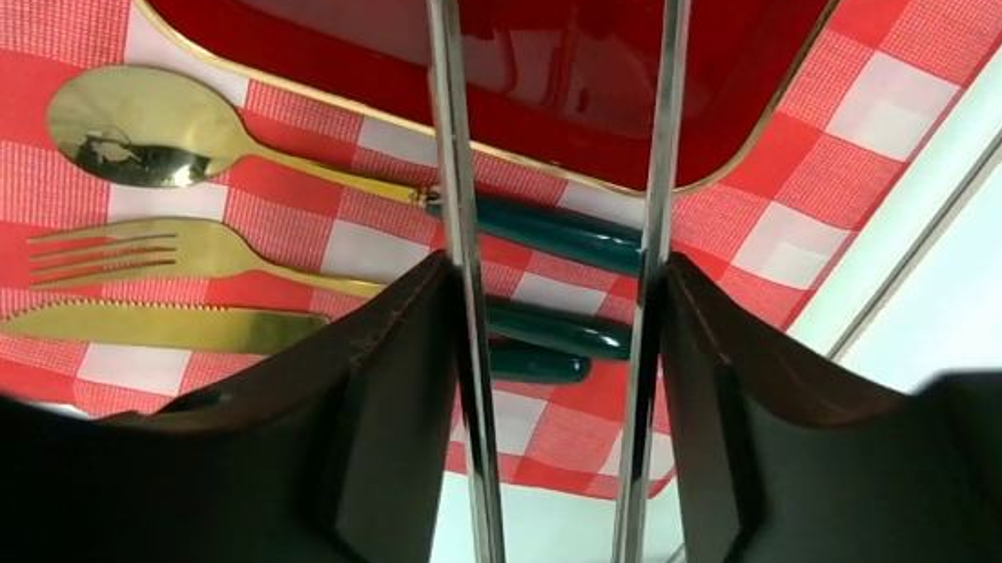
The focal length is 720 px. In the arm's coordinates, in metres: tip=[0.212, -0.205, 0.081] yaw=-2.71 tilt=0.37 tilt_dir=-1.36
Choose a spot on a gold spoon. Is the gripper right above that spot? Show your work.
Gold spoon: pixel (135, 124)
Where the gripper would land: (547, 141)
Error right in the picture ≈ -0.112 m
Error up in the picture ≈ 0.008 m
Picture right, in the arm's axes = (cos(yaw), sin(yaw)) = (cos(-2.71), sin(-2.71)) = (-0.908, -0.418)
Picture up, in the arm's axes = (-sin(yaw), cos(yaw)) = (0.418, -0.908)
Move = error right × picture right + error up × picture up = -0.112 × (-0.908, -0.418) + 0.008 × (0.418, -0.908) = (0.105, 0.040) m
New position = tip + move = (0.212, -0.205) + (0.105, 0.040) = (0.317, -0.165) m
Distance to move = √(0.105² + 0.040²) = 0.112 m
Lined up (within 0.02 m)? 0.112 ≥ 0.02, so no
